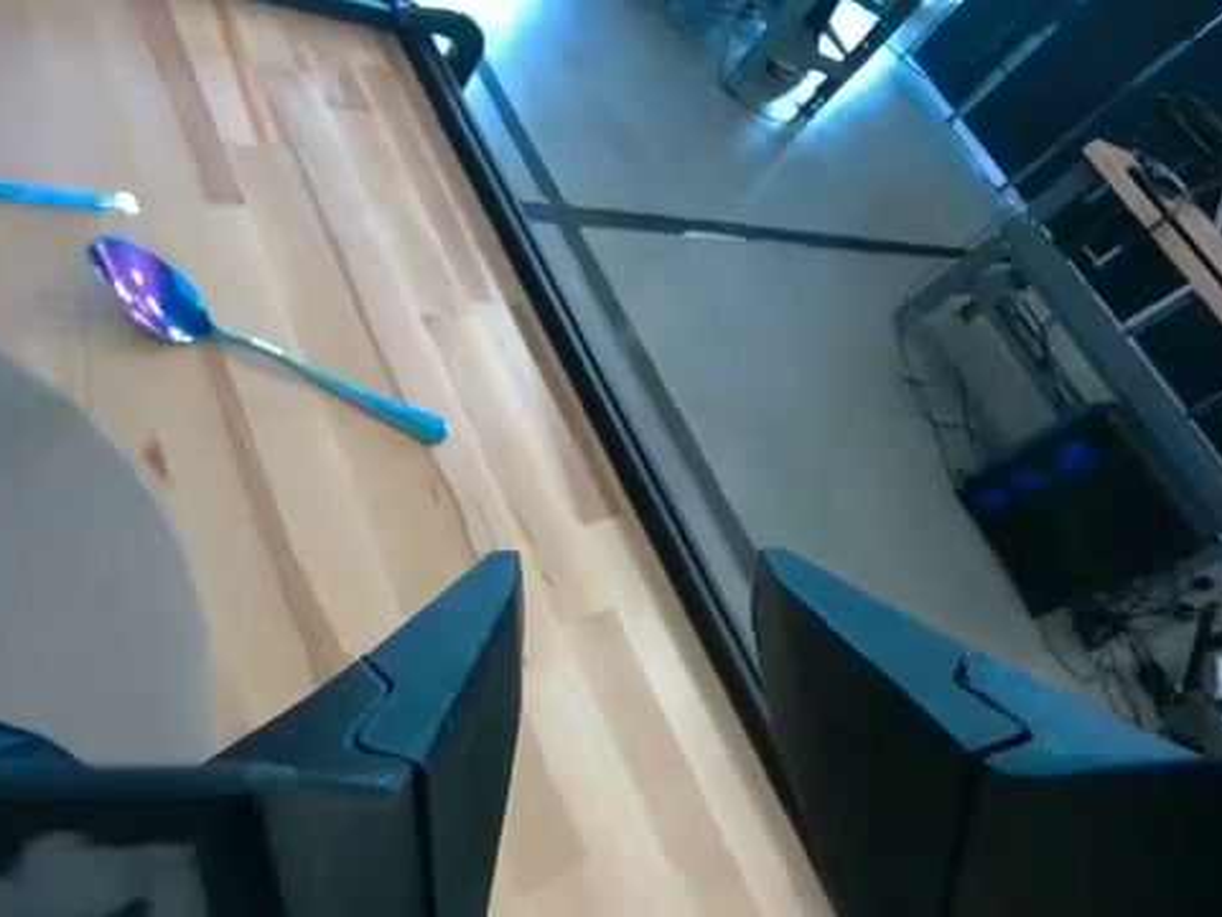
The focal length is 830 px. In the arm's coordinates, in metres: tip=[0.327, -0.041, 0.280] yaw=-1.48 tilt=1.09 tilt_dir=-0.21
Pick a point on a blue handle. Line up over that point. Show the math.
Blue handle: at (406, 416)
Where the gripper would land: (230, 908)
Error right in the picture ≈ 0.035 m
Error up in the picture ≈ 0.254 m
Picture right, in the arm's axes = (cos(yaw), sin(yaw)) = (cos(-1.48), sin(-1.48)) = (0.091, -0.996)
Picture up, in the arm's axes = (-sin(yaw), cos(yaw)) = (0.996, 0.091)
Move = error right · picture right + error up · picture up = 0.035 · (0.091, -0.996) + 0.254 · (0.996, 0.091) = (0.256, -0.012) m
Goal = tip + move = (0.327, -0.041) + (0.256, -0.012) = (0.583, -0.053) m
Length of the move = √(0.256² + (-0.012)²) = 0.256 m
Already lined up (within 0.02 m)? 0.256 ≥ 0.02, so no
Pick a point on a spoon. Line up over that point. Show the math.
Spoon: at (156, 294)
Where the gripper would land: (230, 908)
Error right in the picture ≈ -0.105 m
Error up in the picture ≈ 0.261 m
Picture right, in the arm's axes = (cos(yaw), sin(yaw)) = (cos(-1.48), sin(-1.48)) = (0.091, -0.996)
Picture up, in the arm's axes = (-sin(yaw), cos(yaw)) = (0.996, 0.091)
Move = error right · picture right + error up · picture up = -0.105 · (0.091, -0.996) + 0.261 · (0.996, 0.091) = (0.250, 0.128) m
Goal = tip + move = (0.327, -0.041) + (0.250, 0.128) = (0.577, 0.087) m
Length of the move = √(0.250² + 0.128²) = 0.281 m
Already lined up (within 0.02 m)? 0.281 ≥ 0.02, so no
